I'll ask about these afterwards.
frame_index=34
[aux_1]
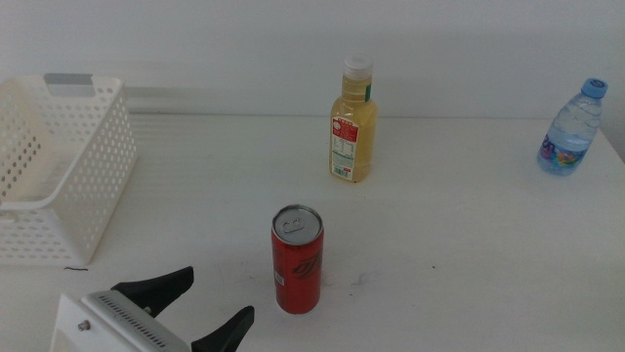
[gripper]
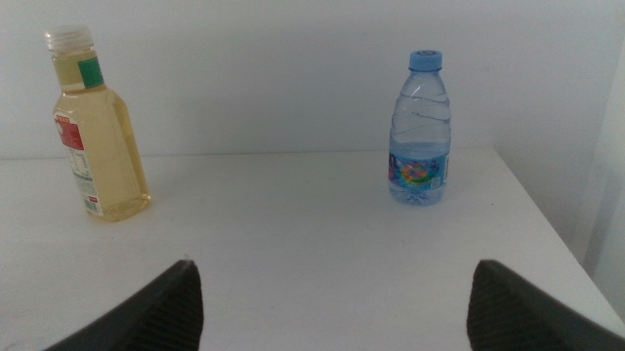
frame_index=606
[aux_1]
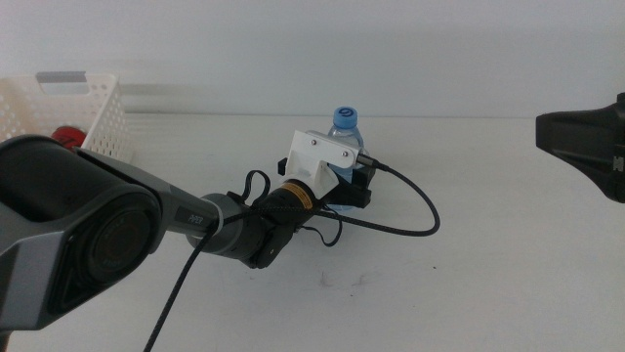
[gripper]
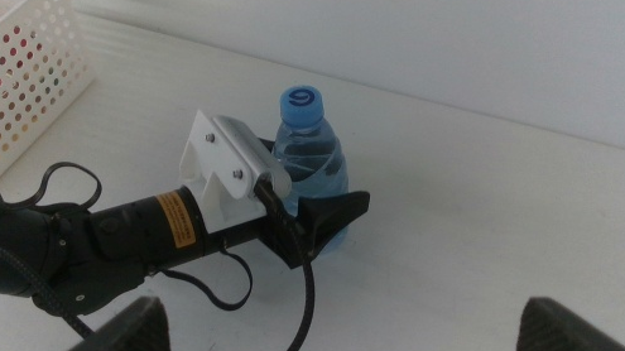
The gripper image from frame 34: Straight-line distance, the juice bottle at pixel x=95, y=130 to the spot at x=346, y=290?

I get 11.6in.

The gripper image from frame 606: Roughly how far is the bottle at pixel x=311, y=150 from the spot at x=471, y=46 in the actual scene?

That's roughly 10.1in.

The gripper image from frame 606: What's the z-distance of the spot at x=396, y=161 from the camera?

It's roughly 23.9in from the lens.

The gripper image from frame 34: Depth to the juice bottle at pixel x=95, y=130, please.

The juice bottle at pixel x=95, y=130 sits about 17.7in away.

